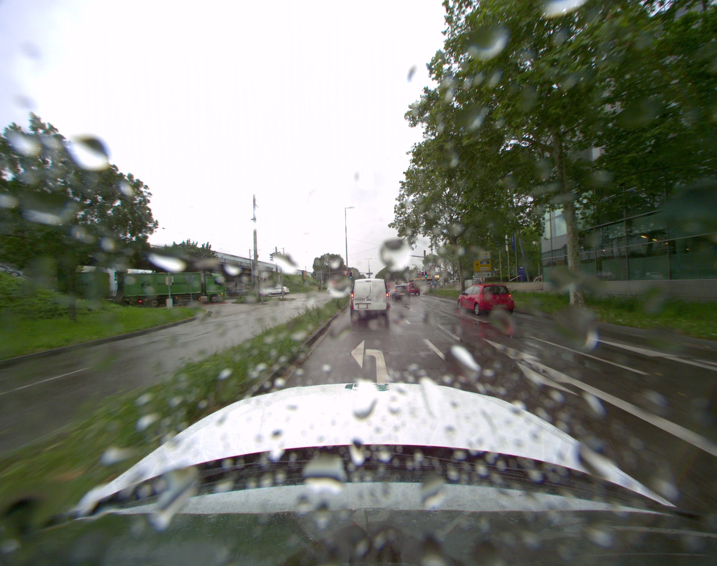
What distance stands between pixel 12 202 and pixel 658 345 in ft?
70.7

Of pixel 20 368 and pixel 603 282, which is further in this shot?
pixel 603 282

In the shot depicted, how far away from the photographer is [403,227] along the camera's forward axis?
28.4 meters

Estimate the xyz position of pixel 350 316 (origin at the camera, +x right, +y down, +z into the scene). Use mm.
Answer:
(-533, 1432, 11086)

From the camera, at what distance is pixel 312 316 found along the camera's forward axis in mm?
9872

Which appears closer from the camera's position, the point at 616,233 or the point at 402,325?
the point at 402,325

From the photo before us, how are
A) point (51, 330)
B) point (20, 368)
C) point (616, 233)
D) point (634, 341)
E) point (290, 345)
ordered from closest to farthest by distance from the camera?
point (290, 345) < point (634, 341) < point (20, 368) < point (51, 330) < point (616, 233)

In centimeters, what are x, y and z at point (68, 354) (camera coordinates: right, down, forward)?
(-921, 225, 837)

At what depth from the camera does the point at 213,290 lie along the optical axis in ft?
109

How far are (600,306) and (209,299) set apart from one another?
36542mm

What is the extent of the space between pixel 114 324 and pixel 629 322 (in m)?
18.9

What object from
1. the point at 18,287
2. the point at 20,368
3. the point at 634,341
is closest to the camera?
the point at 634,341

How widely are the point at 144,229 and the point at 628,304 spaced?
75.0 ft

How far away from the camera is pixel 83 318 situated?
14318mm

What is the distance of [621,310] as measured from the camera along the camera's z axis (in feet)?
31.9

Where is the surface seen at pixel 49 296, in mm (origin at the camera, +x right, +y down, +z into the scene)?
(-19556, 942, 16680)

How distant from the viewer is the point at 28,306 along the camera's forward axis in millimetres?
14450

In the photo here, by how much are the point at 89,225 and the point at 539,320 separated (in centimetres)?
2148

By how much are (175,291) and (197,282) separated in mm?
2388

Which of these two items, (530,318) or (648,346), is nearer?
(648,346)

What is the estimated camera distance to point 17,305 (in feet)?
43.7

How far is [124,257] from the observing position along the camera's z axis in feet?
42.3

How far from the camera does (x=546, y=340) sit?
268 inches
